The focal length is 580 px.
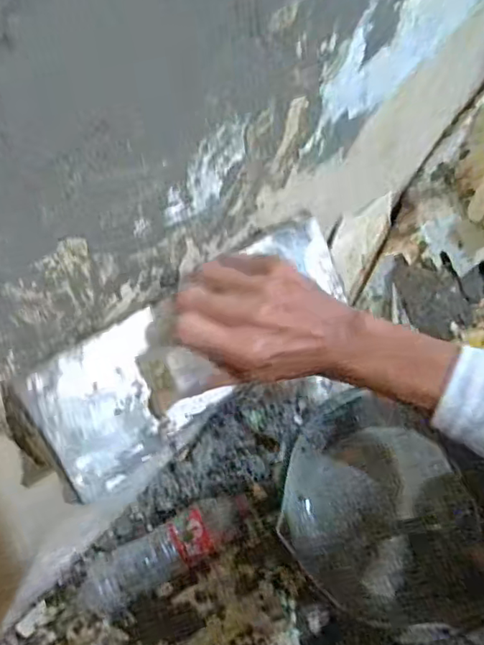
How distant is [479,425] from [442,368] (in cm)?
4.7

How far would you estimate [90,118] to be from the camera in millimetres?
332

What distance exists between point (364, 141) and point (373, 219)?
0.178 m

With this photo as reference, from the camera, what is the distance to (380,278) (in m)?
0.897

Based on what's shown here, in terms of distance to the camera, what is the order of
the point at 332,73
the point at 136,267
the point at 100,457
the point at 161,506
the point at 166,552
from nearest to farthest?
the point at 100,457
the point at 136,267
the point at 332,73
the point at 166,552
the point at 161,506

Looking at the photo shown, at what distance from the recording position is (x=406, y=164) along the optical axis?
84.9 centimetres

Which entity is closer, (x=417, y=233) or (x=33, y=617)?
(x=33, y=617)

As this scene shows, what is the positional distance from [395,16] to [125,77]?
0.327m

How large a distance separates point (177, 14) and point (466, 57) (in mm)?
555

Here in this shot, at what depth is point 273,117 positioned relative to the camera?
1.574ft

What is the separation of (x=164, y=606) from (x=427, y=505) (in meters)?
0.355

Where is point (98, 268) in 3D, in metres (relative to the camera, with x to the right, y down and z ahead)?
(-0.103, -0.038, 0.412)

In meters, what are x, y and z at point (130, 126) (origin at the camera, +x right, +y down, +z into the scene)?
(-0.069, -0.118, 0.359)

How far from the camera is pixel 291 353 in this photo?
416 millimetres

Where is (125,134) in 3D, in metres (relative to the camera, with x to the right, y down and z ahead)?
(-0.072, -0.114, 0.361)

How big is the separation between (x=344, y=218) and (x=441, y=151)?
0.783 ft

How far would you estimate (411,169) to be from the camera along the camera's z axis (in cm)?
87.9

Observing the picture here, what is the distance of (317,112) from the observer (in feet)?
1.766

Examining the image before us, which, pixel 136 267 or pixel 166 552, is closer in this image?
pixel 136 267

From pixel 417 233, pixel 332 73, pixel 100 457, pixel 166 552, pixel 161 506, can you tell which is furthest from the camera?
pixel 417 233

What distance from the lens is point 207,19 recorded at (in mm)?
361

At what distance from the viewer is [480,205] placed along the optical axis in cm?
82.4

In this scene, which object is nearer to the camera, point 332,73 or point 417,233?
point 332,73
